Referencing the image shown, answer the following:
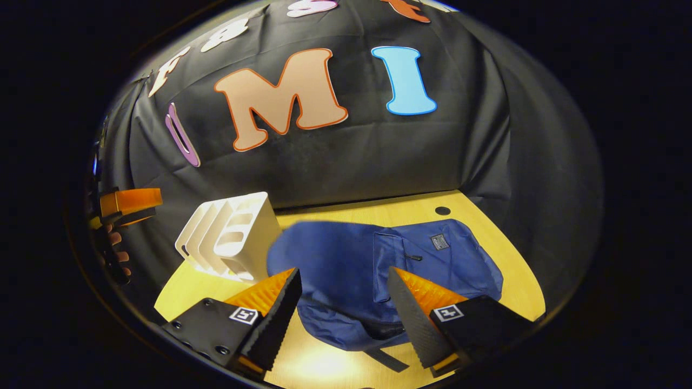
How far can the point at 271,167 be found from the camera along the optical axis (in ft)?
1.780

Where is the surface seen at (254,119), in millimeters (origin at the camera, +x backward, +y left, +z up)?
(-420, 256, 312)

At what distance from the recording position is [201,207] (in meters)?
0.519

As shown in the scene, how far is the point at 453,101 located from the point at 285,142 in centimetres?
57.4

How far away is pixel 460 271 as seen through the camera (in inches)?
12.23

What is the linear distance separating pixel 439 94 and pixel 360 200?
1.781 ft

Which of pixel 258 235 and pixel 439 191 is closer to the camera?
pixel 258 235

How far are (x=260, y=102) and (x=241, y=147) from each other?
0.580 ft

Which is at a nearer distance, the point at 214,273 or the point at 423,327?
the point at 423,327

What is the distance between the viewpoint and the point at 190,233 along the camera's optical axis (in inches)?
16.85

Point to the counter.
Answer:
[503,249]

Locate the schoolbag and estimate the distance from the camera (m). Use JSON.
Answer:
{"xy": [432, 259], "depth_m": 0.362}

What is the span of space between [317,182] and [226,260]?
1.317 feet

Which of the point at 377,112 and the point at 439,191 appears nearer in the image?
the point at 377,112

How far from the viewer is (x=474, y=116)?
1.328 feet

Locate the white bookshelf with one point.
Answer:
[238, 237]

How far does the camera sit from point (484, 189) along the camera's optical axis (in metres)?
0.563

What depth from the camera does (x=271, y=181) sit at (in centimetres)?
58.3

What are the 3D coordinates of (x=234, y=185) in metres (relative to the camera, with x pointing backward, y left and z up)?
(-0.584, 0.402, 0.115)

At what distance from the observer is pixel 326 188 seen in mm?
611
